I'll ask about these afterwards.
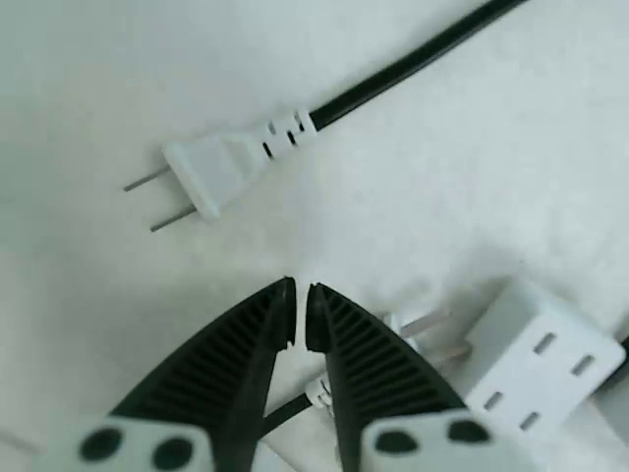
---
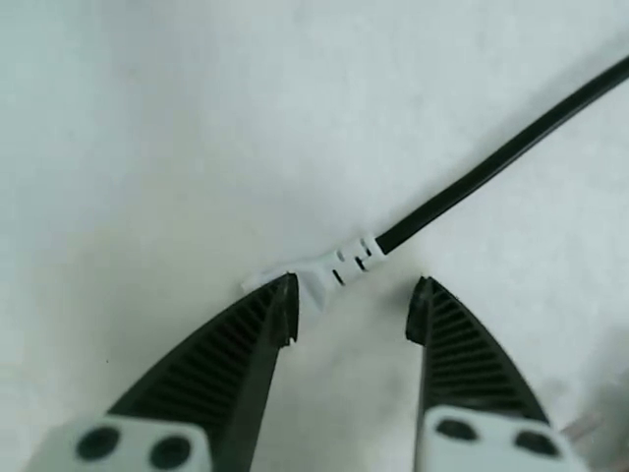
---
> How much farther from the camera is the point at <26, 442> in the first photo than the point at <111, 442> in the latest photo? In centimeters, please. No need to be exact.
10
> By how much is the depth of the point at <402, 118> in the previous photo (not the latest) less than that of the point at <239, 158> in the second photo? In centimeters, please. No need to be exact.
2
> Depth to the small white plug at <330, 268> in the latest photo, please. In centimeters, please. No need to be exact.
14
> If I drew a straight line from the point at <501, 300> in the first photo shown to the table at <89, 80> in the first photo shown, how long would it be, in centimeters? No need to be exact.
14
